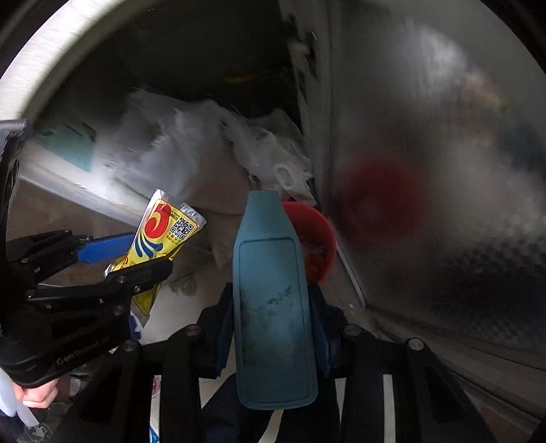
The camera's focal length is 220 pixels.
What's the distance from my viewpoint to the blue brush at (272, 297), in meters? 0.091m.
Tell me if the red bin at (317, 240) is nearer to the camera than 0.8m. Yes.
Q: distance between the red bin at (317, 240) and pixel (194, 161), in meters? 0.390m.
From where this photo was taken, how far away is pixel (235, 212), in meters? 0.554m.
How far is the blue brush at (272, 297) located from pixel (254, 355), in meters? 0.027m.
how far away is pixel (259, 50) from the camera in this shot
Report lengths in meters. 0.280m.
